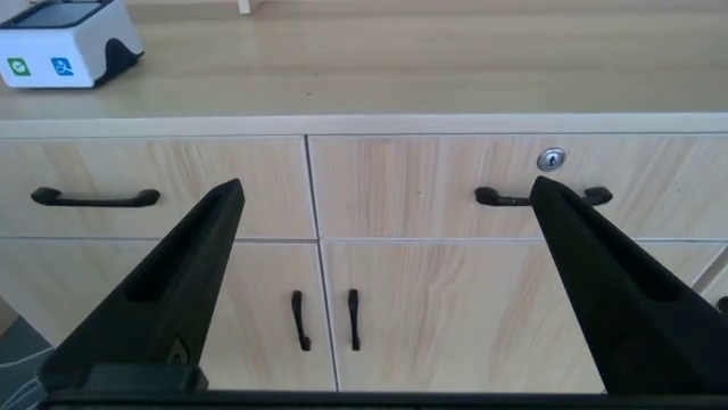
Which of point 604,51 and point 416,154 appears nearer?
point 416,154

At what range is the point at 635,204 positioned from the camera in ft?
1.39

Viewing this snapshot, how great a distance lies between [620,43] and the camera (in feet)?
1.59

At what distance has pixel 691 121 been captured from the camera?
354mm

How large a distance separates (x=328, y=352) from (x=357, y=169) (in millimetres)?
360

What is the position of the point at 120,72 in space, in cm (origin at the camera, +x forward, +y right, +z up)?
(41.7, -27.2, 15.2)

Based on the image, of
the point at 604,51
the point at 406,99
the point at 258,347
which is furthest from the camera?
the point at 258,347

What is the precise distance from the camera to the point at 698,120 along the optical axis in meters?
0.35

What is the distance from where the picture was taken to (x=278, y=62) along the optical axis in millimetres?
433

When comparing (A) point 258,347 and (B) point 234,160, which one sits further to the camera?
(A) point 258,347

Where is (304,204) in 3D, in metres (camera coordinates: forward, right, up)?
(0.411, -0.063, 0.003)

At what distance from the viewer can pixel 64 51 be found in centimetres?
36.2

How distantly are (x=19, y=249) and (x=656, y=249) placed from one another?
2.611ft

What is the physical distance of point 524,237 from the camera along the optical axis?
1.488ft

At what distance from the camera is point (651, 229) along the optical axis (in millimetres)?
446

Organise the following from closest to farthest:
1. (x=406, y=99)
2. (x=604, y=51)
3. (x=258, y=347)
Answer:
(x=406, y=99) < (x=604, y=51) < (x=258, y=347)

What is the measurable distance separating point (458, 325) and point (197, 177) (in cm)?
41.7

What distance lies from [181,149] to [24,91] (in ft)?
0.62

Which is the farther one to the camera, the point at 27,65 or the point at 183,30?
the point at 183,30

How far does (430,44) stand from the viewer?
1.549 feet

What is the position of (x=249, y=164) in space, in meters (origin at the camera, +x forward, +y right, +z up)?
(0.374, -0.112, 0.042)

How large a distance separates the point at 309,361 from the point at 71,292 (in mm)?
365

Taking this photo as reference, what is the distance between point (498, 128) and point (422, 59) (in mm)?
140
